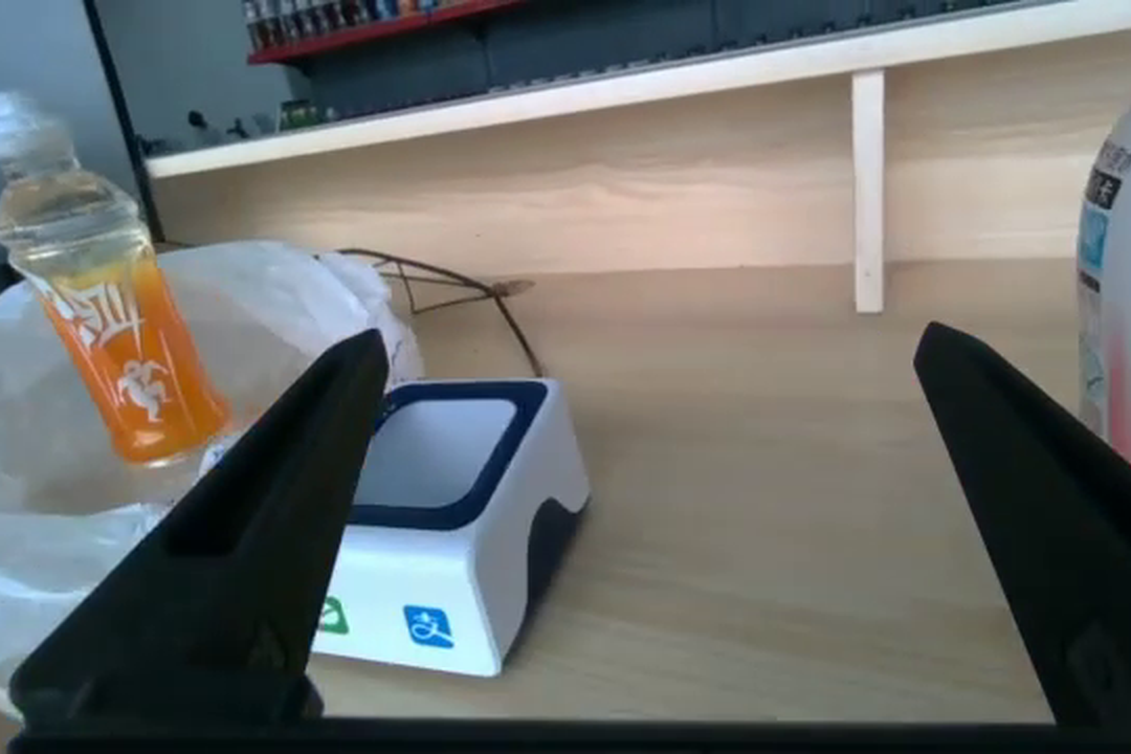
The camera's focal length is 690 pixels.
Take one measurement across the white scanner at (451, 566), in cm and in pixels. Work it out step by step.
Physical span ≈ 12.2 cm
Edge pixels: (423, 666), (504, 382)
Span in the image = √((504 − 423)² + (666 − 382)²) = 295 px
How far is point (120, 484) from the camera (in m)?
0.433
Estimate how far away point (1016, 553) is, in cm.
9.2
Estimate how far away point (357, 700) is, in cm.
25.6
